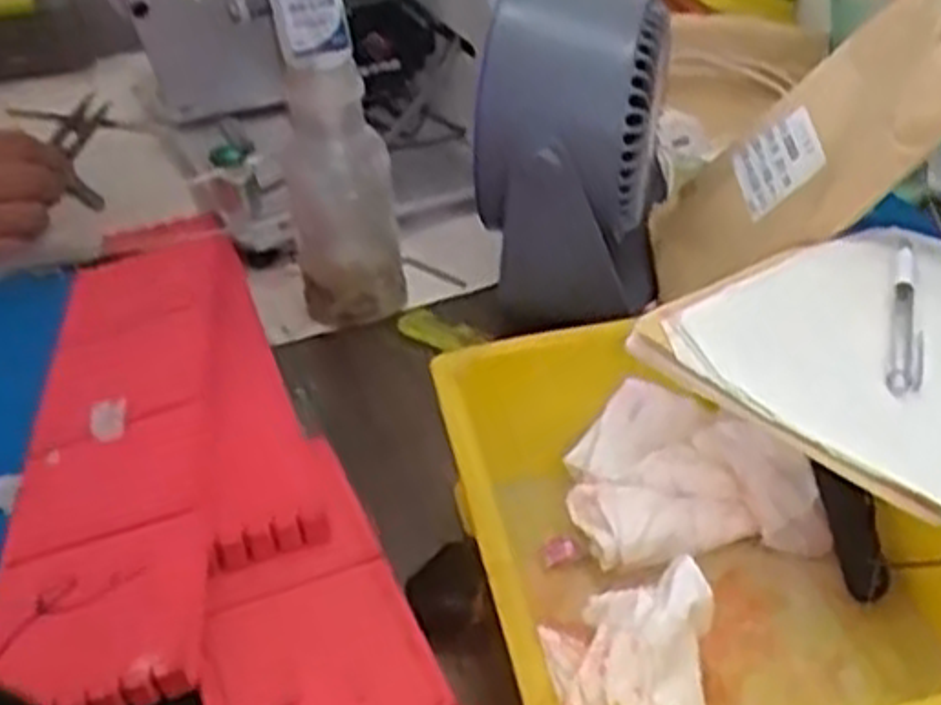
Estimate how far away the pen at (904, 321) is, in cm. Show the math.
Edges: (905, 244), (904, 396)
Actual size parallel to the image plane ≈ 6.6 cm
Apparent size = sqrt((905 - 904)^2 + (396 - 244)^2) = 152 px
Focal length ≈ 1220 px
Distance = focal length * actual size / apparent size = 1220 * 6.6 / 152 = 53.0 cm
